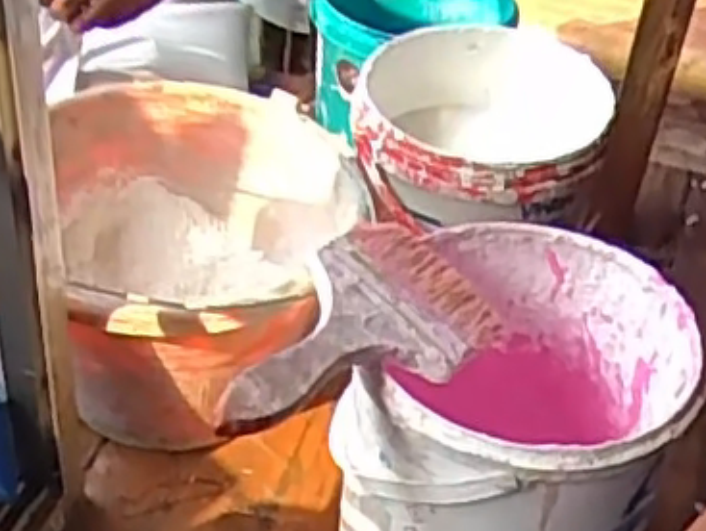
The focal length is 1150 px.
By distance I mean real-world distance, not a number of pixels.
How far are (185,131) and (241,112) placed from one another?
0.044 meters

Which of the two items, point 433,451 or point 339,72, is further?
point 339,72

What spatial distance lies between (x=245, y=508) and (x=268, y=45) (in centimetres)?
62.7

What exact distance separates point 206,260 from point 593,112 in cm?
30.3

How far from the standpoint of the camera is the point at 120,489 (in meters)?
0.720

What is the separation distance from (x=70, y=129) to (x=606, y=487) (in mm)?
433

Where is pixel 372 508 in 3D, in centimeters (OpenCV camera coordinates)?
(1.0, 13.1, 61.3)

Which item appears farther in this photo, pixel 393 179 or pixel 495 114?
pixel 495 114

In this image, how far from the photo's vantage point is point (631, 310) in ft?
2.135

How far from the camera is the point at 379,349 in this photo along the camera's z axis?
21.52 inches

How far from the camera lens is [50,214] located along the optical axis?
55.8cm

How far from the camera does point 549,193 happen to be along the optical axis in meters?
0.718

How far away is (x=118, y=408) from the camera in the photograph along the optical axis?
72.6 cm

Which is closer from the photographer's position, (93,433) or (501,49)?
(93,433)

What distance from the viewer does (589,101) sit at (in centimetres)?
84.5

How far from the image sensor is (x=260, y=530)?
70.9 cm

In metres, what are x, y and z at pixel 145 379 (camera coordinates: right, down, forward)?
(-0.126, 0.070, 0.693)

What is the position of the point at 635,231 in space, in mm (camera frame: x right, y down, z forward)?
(247, -29, 1004)

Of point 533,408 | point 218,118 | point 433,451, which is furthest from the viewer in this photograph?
point 218,118

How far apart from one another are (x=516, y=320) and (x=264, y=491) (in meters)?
0.196

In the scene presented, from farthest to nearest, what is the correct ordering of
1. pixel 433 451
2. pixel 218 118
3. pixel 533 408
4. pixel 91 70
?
pixel 91 70, pixel 218 118, pixel 533 408, pixel 433 451

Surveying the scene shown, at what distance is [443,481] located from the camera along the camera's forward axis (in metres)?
0.556

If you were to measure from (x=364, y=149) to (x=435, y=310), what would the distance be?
18.5 cm
